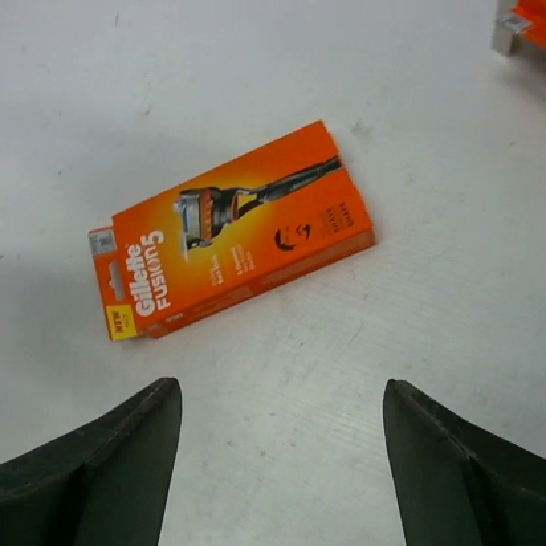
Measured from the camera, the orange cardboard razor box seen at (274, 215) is 35.7 cm away.
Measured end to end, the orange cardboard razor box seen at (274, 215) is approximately 19.7 cm.
